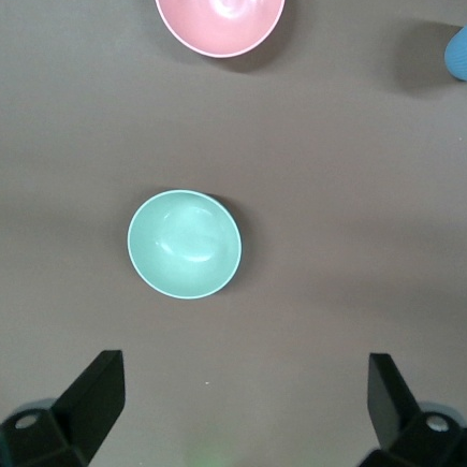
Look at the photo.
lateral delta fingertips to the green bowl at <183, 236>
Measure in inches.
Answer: Probably 4.2 in to the left.
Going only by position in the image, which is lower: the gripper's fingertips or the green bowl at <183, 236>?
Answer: The gripper's fingertips are lower in the image.
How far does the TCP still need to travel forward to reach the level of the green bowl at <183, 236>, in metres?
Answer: Approximately 0.375 m.
